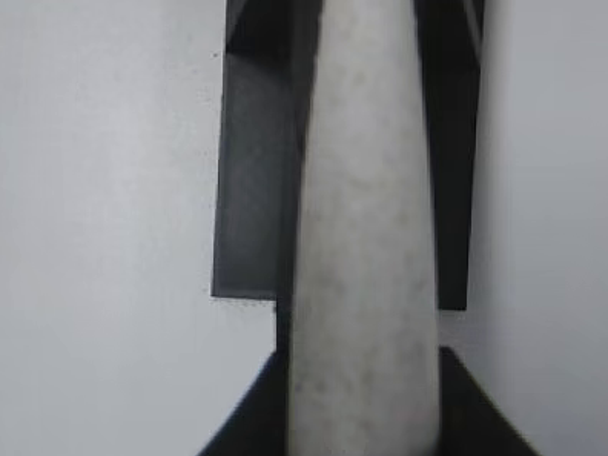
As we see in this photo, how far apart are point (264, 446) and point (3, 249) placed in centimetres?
17.2

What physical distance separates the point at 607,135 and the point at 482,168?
0.132 ft

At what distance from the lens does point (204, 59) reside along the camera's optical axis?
23.5 cm

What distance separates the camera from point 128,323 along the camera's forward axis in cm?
23.6

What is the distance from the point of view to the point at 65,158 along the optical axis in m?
0.236

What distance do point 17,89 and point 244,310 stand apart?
0.094m

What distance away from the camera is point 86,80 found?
236mm

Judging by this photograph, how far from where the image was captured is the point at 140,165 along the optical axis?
23.6 cm

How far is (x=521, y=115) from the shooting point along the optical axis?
232 millimetres

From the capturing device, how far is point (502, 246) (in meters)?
0.232

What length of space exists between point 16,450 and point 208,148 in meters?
0.109

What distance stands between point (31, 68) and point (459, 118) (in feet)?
0.424

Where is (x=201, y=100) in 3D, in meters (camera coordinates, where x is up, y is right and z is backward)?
(0.039, -0.031, -0.235)

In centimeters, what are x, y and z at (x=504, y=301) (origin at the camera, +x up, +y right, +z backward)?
(-2.3, 6.3, -23.2)

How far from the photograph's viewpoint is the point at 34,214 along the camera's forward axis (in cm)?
23.7

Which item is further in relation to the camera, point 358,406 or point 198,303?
point 198,303

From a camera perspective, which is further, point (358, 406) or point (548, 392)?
point (548, 392)

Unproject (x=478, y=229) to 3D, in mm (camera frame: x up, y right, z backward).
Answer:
(0, 55, -233)

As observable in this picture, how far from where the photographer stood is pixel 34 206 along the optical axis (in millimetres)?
237

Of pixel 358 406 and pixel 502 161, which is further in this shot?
pixel 502 161

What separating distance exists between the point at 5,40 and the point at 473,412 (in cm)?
19.7
